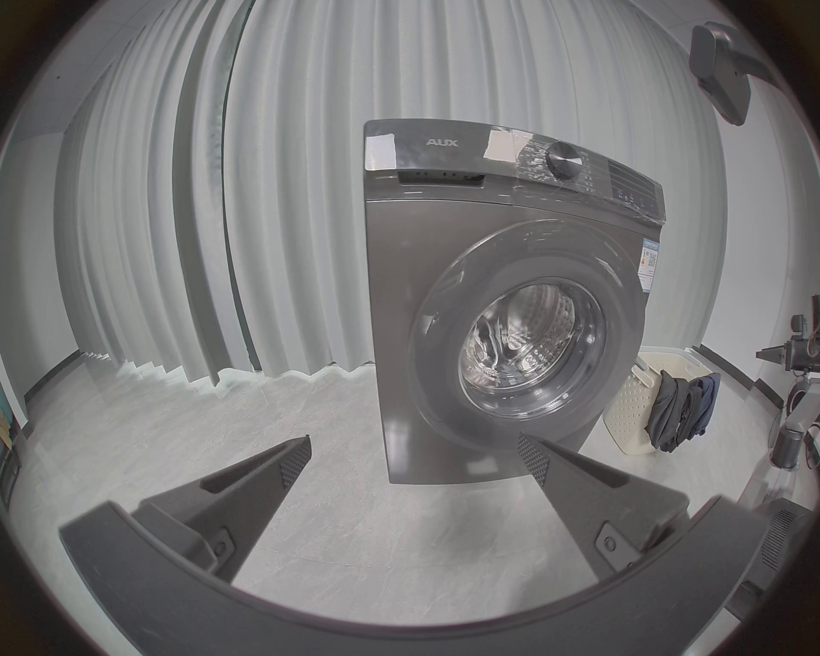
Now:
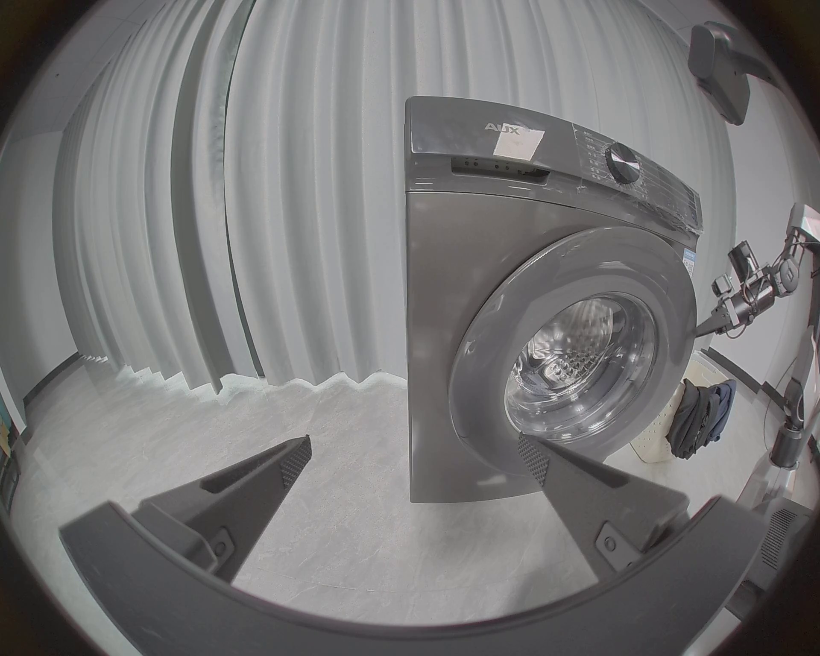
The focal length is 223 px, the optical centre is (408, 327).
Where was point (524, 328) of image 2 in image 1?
[468, 311]
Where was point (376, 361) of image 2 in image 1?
[366, 353]
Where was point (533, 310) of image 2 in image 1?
[474, 296]
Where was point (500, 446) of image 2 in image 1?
[461, 423]
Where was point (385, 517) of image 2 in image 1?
[365, 496]
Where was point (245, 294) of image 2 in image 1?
[242, 292]
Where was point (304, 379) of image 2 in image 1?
[299, 370]
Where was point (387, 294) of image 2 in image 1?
hidden
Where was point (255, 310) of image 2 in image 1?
[251, 306]
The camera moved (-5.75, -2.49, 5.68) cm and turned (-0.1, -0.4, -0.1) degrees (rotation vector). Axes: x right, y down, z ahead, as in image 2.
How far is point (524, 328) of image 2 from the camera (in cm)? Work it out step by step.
Match in image 1: (468, 311)
Lens distortion: too large to triangulate
Estimated depth ≈ 26.5 cm
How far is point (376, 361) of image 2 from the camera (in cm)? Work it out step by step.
Match in image 1: (366, 353)
Lens distortion: small
Corrected for the turn = (366, 353) rotated by (0.1, 0.4, 0.1) degrees = (368, 353)
Disparity in x = 368 − 376 = -8 px, too small to triangulate
Estimated depth ≈ 100.7 cm
